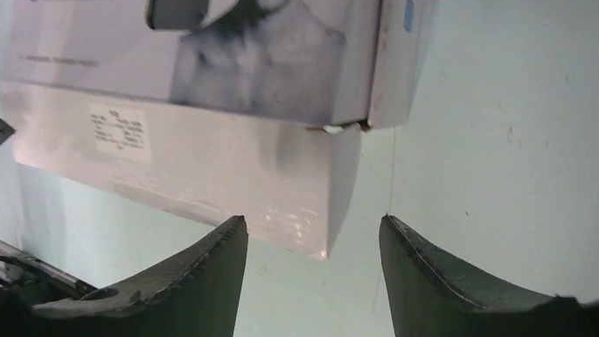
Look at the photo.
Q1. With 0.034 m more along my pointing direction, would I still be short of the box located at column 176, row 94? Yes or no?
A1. Yes.

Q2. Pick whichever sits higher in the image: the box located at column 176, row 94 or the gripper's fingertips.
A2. The box located at column 176, row 94.

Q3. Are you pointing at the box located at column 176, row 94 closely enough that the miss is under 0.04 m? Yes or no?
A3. No.

